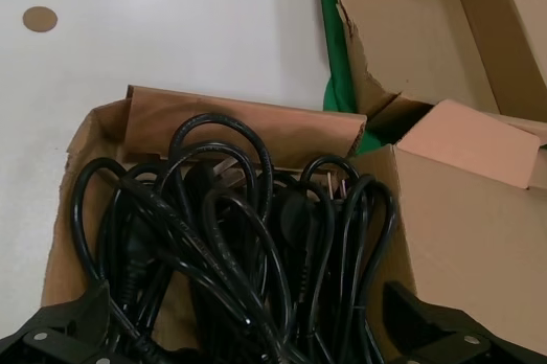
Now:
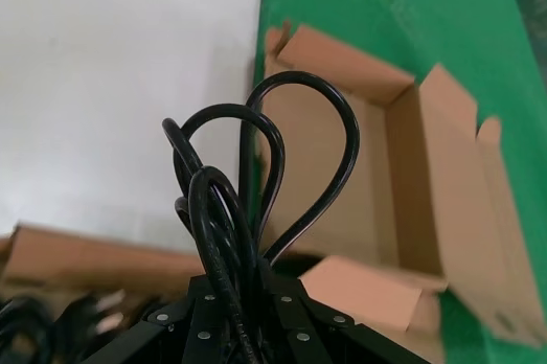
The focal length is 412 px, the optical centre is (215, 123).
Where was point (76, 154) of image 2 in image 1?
[162, 47]
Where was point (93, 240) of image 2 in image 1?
[204, 96]
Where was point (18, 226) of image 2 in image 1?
[130, 89]
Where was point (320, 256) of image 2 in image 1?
[432, 103]
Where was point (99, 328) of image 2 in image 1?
[225, 184]
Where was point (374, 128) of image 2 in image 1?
[450, 3]
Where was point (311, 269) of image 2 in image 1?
[423, 117]
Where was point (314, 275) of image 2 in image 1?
[428, 123]
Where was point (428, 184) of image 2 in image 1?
[524, 40]
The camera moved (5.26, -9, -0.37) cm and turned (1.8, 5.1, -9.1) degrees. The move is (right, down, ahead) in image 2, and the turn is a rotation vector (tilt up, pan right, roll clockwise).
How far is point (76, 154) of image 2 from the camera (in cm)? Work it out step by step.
Same point in image 1: (162, 47)
Lens distortion: small
Without the rotation = (162, 47) rotated by (-1.8, -5.1, 9.1) degrees = (137, 49)
Disparity in y = 49 - 154 = -105 px
Pixels from centre = 49 - 123 = -74 px
Depth = (focal length × move down - pixels from centre × move ahead) / disparity = (412 × (-9) - (-74) × (-0.37)) / (-105) = (-3708 - 27.38) / (-105) = -3735.38 / (-105) = 35.6 cm
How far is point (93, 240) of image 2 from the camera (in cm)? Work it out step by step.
Same point in image 1: (204, 96)
Lens distortion: small
Without the rotation = (204, 96) rotated by (-1.8, -5.1, 9.1) degrees = (171, 104)
Disparity in y = 104 - 240 = -136 px
Pixels from centre = 104 - 123 = -19 px
Depth = (focal length × move down - pixels from centre × move ahead) / disparity = (412 × (-9) - (-19) × (-0.37)) / (-136) = (-3708 - 7.03) / (-136) = -3715.03 / (-136) = 27.3 cm
